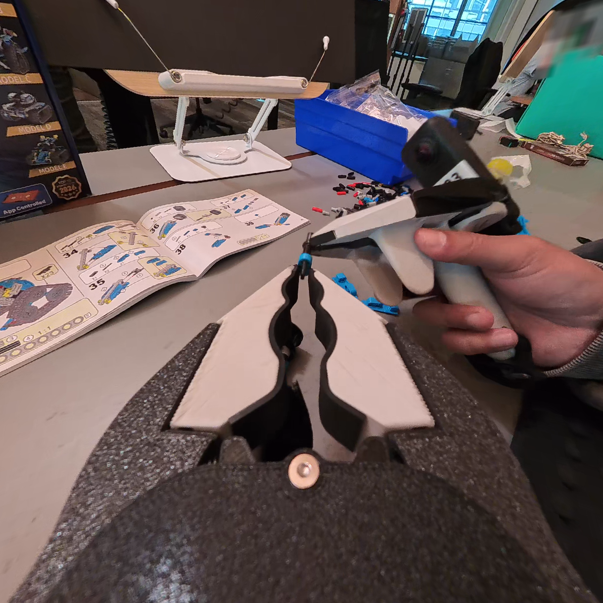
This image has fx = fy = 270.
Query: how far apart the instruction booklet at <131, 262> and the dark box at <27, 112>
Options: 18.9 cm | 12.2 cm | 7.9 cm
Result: 18.9 cm
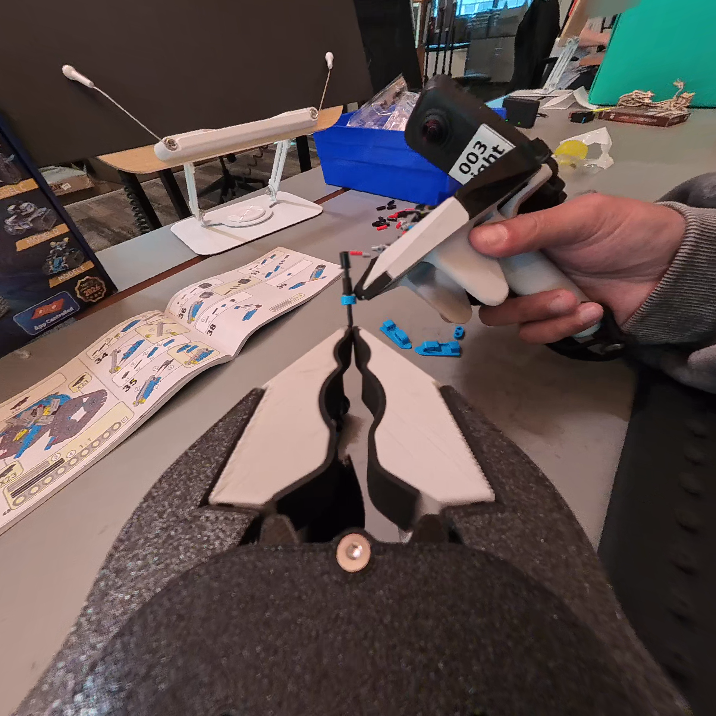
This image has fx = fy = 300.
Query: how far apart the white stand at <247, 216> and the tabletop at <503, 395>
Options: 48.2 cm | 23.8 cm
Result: 48.2 cm
